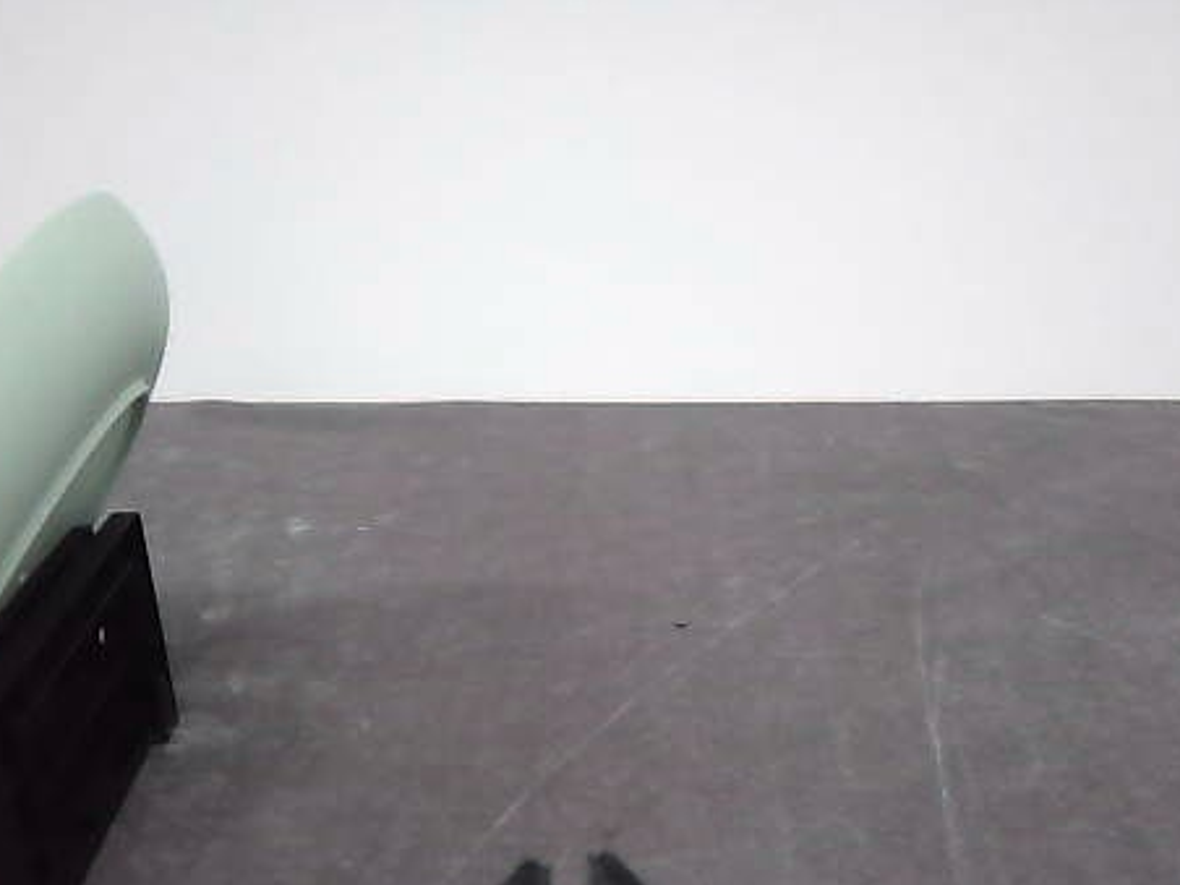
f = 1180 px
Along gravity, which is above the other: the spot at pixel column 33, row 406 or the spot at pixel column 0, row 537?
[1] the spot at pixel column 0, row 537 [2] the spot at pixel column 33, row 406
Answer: [2] the spot at pixel column 33, row 406
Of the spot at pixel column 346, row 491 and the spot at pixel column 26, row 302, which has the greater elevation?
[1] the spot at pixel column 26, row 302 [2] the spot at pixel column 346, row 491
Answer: [1] the spot at pixel column 26, row 302
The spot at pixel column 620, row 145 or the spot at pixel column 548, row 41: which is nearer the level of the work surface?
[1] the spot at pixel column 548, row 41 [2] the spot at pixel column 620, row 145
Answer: [2] the spot at pixel column 620, row 145
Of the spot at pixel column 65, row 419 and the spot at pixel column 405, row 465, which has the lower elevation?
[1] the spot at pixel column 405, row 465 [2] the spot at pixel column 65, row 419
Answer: [1] the spot at pixel column 405, row 465
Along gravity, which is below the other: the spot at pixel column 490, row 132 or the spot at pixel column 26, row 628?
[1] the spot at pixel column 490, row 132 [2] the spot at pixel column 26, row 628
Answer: [2] the spot at pixel column 26, row 628
